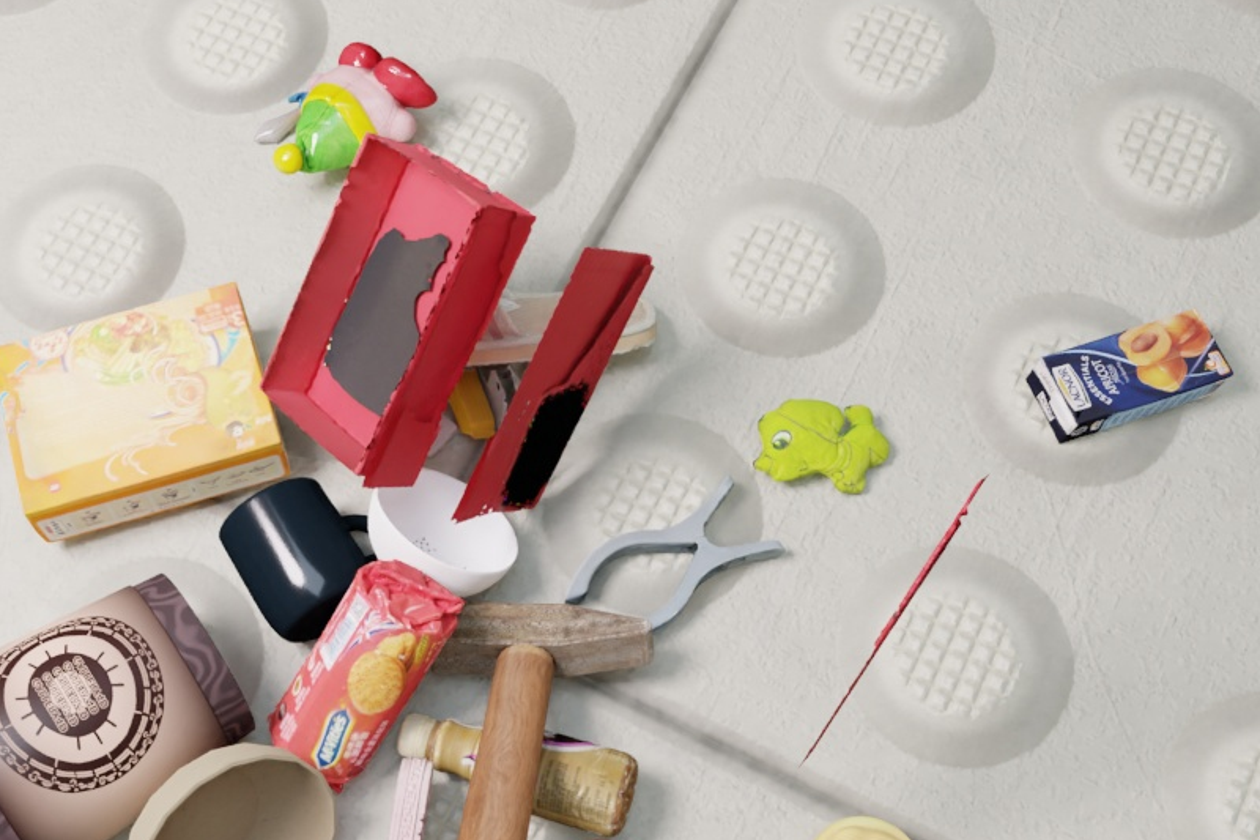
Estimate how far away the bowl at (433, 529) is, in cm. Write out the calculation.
Edges: (370, 497), (514, 564)
Actual span ≈ 11.6 cm
Span in the image = √((514 − 370)² + (564 − 497)²) = 159 px
Focal length ≈ 1450 px
Distance = focal length × actual span ÷ span in the image = 1450 × 11.6 ÷ 159 = 105.8 cm
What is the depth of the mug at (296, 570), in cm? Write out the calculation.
Edges: (365, 516), (277, 635)
Actual span ≈ 10.8 cm
Span in the image = √((365 − 277)² + (635 − 516)²) = 148 px
Distance = focal length × actual span ÷ span in the image = 1450 × 10.8 ÷ 148 = 105.8 cm
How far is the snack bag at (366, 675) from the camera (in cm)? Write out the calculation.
Edges: (422, 572), (302, 761)
Actual span ≈ 15.5 cm
Span in the image = √((422 − 302)² + (761 − 572)²) = 224 px
Distance = focal length × actual span ÷ span in the image = 1450 × 15.5 ÷ 224 = 100.3 cm
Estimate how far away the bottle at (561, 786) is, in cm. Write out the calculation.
Edges: (398, 738), (634, 797)
Actual span ≈ 17.0 cm
Span in the image = √((634 − 398)² + (797 − 738)²) = 243 px
Distance = focal length × actual span ÷ span in the image = 1450 × 17.0 ÷ 243 = 101.4 cm
